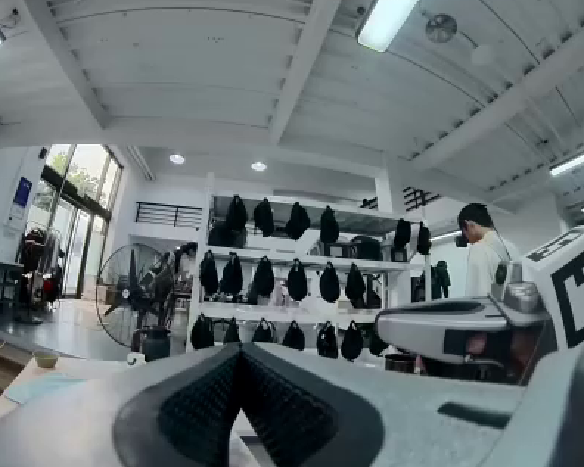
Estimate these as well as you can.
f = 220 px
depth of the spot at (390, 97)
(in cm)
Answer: It's roughly 194.8 centimeters from the lens.
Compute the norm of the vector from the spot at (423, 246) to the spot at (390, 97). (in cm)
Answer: About 140.1 centimeters, straight-line.
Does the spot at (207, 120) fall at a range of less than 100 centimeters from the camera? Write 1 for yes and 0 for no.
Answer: 0
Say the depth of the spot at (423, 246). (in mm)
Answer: It's roughly 1973 millimeters from the lens.
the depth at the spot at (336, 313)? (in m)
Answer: Roughly 1.656 meters.
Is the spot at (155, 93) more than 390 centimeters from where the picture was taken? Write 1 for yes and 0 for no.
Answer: 0
